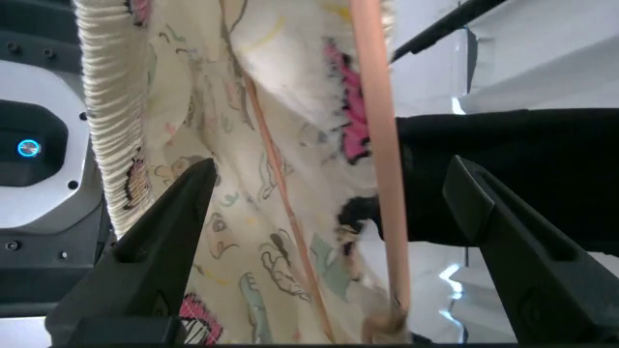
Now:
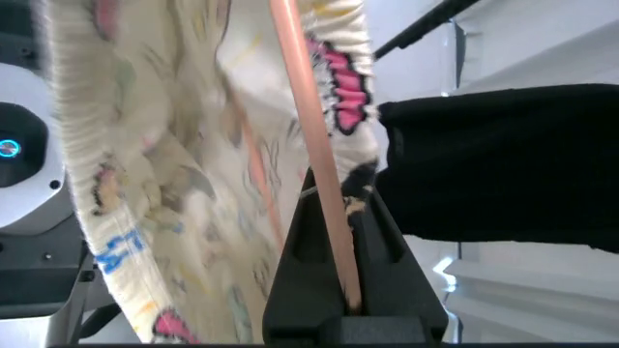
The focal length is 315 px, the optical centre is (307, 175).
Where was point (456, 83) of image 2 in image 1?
[466, 89]
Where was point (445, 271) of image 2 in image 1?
[451, 277]
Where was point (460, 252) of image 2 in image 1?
[467, 260]
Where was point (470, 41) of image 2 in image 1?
[482, 46]
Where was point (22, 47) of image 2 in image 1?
[46, 49]
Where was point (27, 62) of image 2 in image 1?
[49, 63]
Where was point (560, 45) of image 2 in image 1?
[575, 53]
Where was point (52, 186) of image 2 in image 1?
[70, 186]
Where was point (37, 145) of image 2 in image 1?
[58, 145]
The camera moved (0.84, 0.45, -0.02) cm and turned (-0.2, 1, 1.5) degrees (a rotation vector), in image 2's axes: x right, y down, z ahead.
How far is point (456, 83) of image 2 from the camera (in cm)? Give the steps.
Same point in image 1: (466, 89)
Lens distortion: small
Without the rotation = (466, 89) rotated by (0.2, -1, -1.5) degrees = (457, 85)
Disparity in y = 85 - 83 = 2 px, too small to triangulate
Depth by eye ≈ 159.9 cm
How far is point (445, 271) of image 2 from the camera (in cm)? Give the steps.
Same point in image 1: (451, 277)
Lens distortion: small
Without the rotation = (451, 277) rotated by (0.2, -1, -1.5) degrees = (447, 271)
Disparity in x = 447 - 445 = 2 px, too small to triangulate
Depth by eye ≈ 139.0 cm
